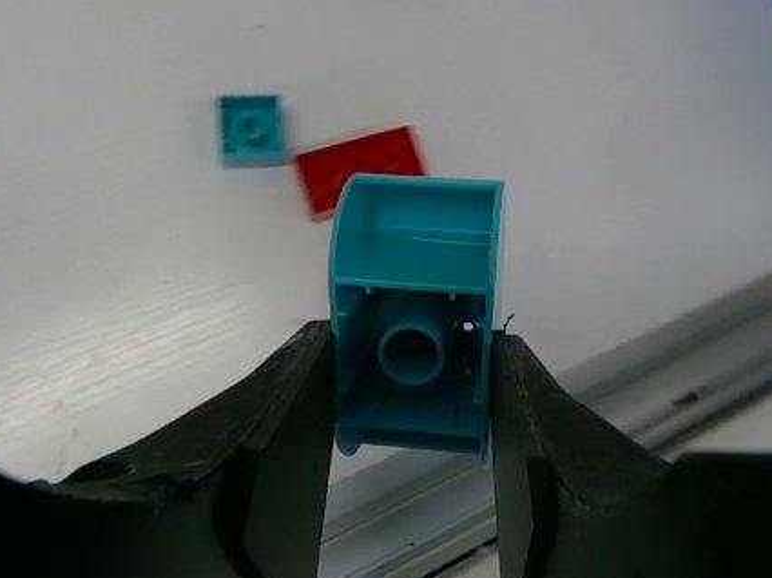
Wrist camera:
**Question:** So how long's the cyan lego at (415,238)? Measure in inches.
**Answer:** 2.2 in.

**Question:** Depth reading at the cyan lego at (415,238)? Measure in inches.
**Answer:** 5.8 in.

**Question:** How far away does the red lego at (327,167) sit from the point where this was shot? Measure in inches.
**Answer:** 14.1 in.

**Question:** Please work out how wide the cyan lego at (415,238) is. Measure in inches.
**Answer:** 1.3 in.

